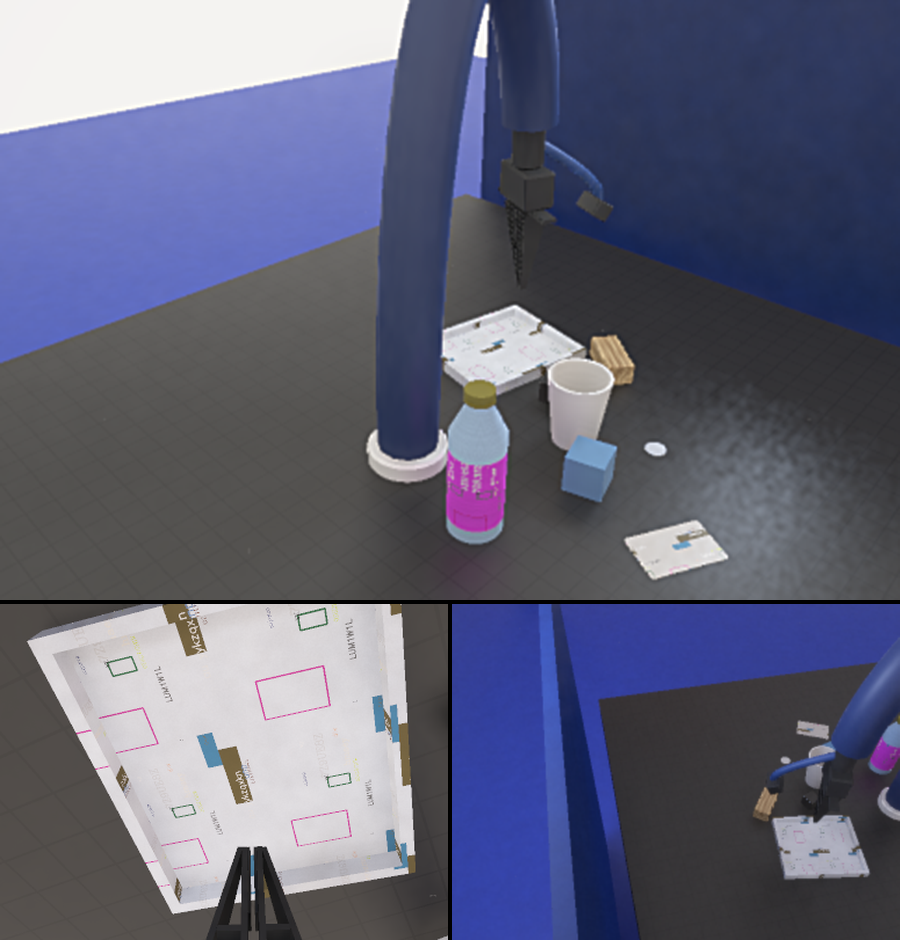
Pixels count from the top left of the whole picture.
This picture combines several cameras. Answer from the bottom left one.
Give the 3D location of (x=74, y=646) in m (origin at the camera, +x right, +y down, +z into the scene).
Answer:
(-0.061, -0.052, 0.176)

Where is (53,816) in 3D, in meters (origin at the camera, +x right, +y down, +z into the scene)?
(-0.097, 0.025, 0.249)

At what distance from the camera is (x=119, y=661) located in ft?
0.626

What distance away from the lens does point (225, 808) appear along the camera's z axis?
9.31 inches

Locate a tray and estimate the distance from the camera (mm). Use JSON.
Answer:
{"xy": [251, 725], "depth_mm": 206}

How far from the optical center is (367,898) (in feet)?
0.916

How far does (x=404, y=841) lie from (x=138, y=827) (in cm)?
14.5

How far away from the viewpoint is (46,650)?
0.177m

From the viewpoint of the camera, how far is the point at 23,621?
186mm

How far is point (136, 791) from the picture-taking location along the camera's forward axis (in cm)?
23.2

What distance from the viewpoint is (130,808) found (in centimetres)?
22.3

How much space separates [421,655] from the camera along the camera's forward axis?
18.5 cm
